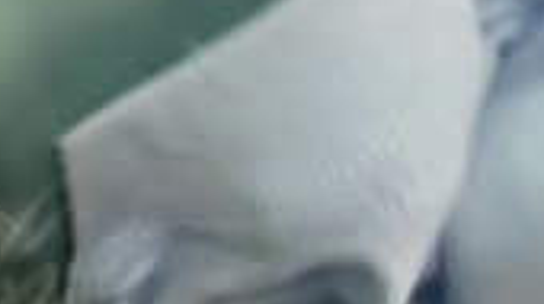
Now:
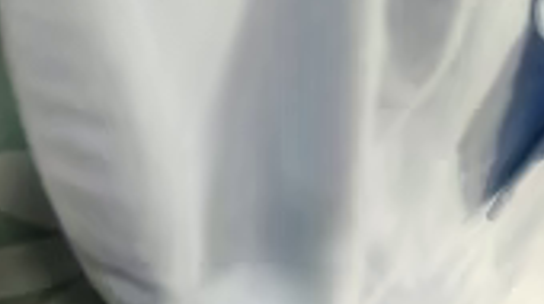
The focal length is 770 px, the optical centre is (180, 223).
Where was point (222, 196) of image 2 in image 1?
out of view
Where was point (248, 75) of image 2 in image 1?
out of view
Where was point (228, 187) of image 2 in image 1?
out of view
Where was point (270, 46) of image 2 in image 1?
out of view
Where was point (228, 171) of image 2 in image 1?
out of view
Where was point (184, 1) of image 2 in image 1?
out of view
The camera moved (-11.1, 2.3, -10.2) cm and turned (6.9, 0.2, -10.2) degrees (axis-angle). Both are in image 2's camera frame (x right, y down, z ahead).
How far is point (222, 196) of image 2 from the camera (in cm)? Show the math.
In image 1: out of view, so can't triangulate
Depth by eye ≈ 16.6 cm
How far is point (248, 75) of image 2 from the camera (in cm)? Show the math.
In image 1: out of view, so can't triangulate
Depth by eye ≈ 14.9 cm
